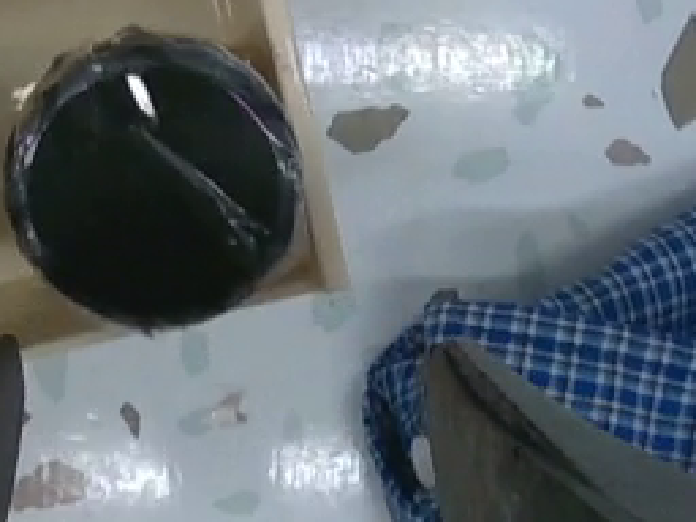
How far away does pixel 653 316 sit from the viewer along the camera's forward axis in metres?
0.246

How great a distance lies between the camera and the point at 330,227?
18.3 cm

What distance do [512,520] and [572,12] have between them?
17.9 centimetres

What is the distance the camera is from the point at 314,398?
26.7 cm

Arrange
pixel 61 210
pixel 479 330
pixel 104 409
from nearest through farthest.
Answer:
pixel 61 210 < pixel 479 330 < pixel 104 409

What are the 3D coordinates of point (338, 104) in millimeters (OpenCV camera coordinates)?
(-3, -37, 255)

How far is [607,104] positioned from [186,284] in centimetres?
15.4

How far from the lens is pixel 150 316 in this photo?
14.5cm

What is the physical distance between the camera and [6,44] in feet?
0.778

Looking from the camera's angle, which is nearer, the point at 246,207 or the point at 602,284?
the point at 246,207

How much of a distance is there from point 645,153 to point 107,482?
0.510 ft

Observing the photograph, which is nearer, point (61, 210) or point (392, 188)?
point (61, 210)

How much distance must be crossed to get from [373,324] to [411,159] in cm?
4.2

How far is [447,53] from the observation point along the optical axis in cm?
25.8

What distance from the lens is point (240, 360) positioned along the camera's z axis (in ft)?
0.861

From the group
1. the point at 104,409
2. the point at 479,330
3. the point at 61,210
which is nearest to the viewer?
the point at 61,210

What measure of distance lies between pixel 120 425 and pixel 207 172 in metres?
0.133

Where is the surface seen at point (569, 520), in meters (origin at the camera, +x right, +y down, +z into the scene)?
(0.018, 0.021, 0.091)

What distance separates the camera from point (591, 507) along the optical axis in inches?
3.49

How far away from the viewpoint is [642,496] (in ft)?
0.301

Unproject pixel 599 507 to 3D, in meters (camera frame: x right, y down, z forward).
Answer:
(0.020, 0.020, 0.089)

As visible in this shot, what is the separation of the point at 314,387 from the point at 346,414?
0.011 m

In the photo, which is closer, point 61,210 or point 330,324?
point 61,210
